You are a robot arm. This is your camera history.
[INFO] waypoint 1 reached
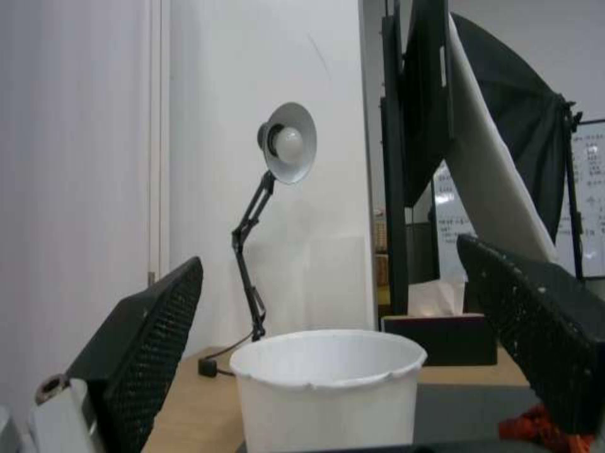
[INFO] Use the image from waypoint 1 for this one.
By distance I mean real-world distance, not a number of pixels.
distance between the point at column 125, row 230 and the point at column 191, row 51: 0.482 meters.
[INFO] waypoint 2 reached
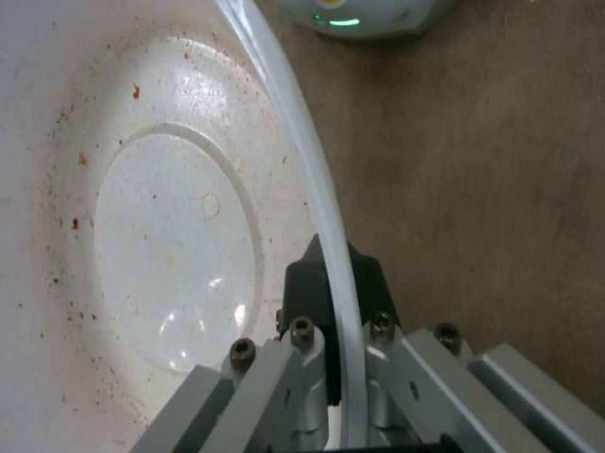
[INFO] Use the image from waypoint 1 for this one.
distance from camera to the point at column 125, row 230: 0.846 meters.
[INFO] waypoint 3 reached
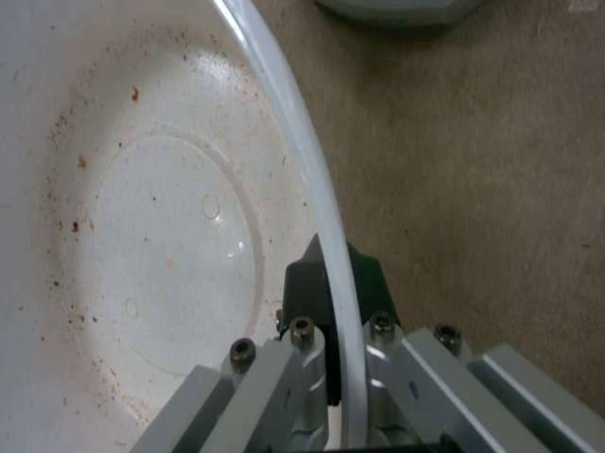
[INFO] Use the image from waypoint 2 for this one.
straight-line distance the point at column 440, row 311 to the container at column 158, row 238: 0.747 meters.
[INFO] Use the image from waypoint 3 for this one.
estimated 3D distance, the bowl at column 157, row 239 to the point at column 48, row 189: 0.070 meters.
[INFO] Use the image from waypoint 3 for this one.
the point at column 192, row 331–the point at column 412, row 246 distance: 0.564 meters.
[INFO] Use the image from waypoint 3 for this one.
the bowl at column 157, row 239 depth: 0.171 meters.
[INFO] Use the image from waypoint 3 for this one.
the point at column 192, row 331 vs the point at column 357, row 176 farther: The point at column 357, row 176.
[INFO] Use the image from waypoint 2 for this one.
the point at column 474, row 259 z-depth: 0.708 meters.
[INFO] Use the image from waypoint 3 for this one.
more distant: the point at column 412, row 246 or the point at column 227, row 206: The point at column 412, row 246.
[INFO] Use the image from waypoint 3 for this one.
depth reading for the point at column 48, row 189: 0.175 meters.
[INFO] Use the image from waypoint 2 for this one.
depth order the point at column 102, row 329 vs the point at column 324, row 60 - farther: The point at column 324, row 60.
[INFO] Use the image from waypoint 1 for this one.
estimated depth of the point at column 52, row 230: 0.669 meters.
